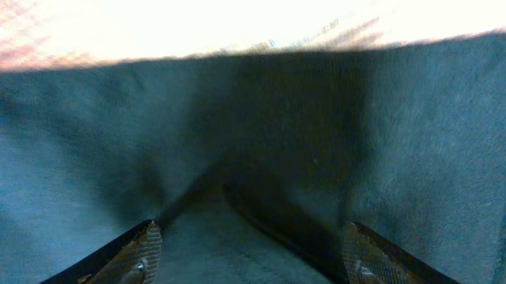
For alignment with the dark fabric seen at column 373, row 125, the direction of travel is right.
On the wrist cam picture, the dark fabric is away from where the fingers aim, vertically, by 0.037 m up.
